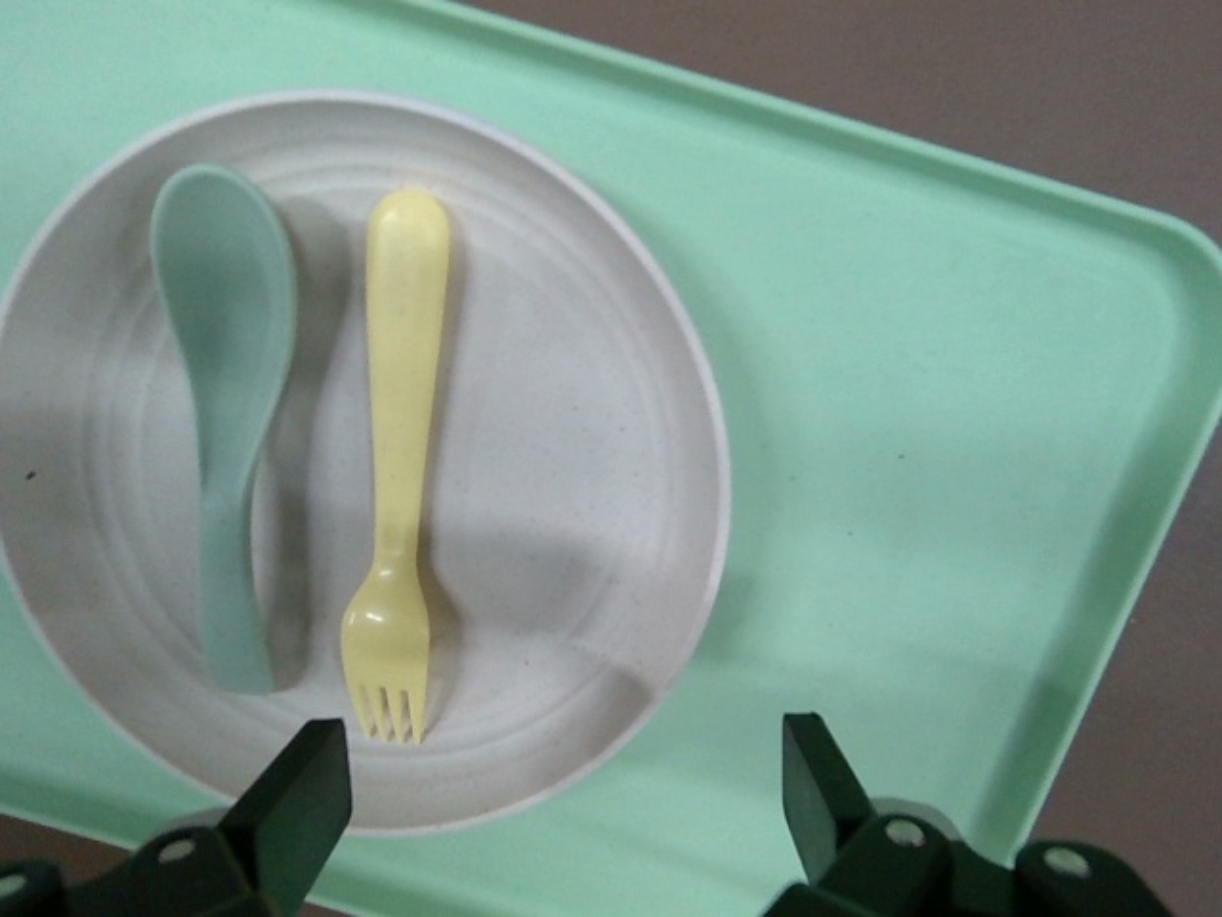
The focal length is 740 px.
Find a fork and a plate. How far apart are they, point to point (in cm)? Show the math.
Fork: at (401, 480), depth ≈ 20.5 cm
Plate: at (554, 480), depth ≈ 21.1 cm
Offset across the image ≈ 4.2 cm
Depth offset = 21.1 - 20.5 = 0.6 cm
Total distance = √(offset across the image² + depth offset²) = √(4.2² + 0.6²) = 4.2 cm
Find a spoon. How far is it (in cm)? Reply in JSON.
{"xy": [230, 421], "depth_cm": 20.1}
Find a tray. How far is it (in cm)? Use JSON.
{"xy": [919, 381], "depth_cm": 20.2}
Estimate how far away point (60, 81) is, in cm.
20.0
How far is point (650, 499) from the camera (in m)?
0.209
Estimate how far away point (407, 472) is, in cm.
20.5
